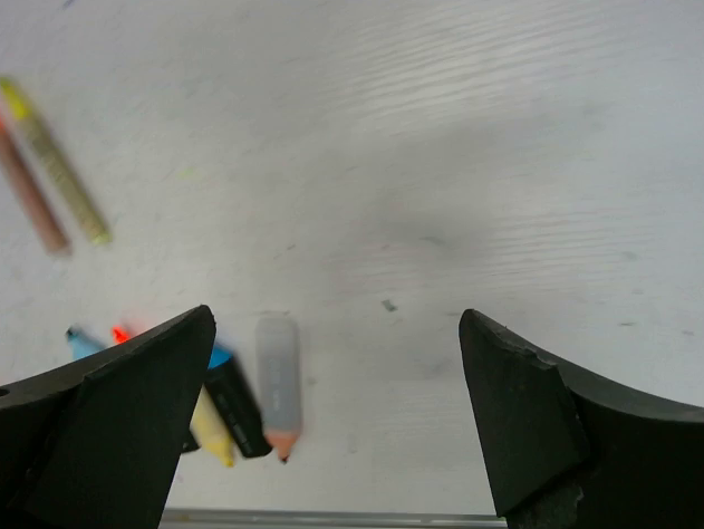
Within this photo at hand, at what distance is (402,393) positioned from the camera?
10.40 inches

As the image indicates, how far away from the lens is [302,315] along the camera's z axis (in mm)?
261

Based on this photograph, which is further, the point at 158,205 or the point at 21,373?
the point at 21,373

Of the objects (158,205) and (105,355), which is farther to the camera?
(158,205)

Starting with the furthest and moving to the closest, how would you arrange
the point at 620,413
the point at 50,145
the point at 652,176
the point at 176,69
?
the point at 50,145, the point at 176,69, the point at 652,176, the point at 620,413

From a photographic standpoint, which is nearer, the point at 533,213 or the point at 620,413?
the point at 620,413

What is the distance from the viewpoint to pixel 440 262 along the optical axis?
0.23m

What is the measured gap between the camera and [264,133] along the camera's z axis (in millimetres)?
232

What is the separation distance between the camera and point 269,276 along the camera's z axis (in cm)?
25.7

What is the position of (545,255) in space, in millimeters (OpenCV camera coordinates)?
(99, -5, 223)

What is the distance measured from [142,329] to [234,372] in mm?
71

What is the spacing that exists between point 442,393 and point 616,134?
16.4 cm

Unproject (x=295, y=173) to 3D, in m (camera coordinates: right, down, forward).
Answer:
(-0.031, -0.049, 0.236)

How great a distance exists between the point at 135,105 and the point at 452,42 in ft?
0.56

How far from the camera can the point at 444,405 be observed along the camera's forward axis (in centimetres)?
26.1

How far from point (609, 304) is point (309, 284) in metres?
0.16

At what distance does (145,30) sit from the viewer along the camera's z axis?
0.23 meters

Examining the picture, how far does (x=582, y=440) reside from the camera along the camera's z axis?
0.07 m

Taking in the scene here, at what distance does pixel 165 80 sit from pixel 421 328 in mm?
194

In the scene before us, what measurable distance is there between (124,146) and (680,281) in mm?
305

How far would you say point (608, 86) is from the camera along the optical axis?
0.20 metres

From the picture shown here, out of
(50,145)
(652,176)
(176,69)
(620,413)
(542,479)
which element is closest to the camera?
(620,413)

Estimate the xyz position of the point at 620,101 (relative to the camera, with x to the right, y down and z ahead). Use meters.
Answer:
(0.122, -0.074, 0.197)
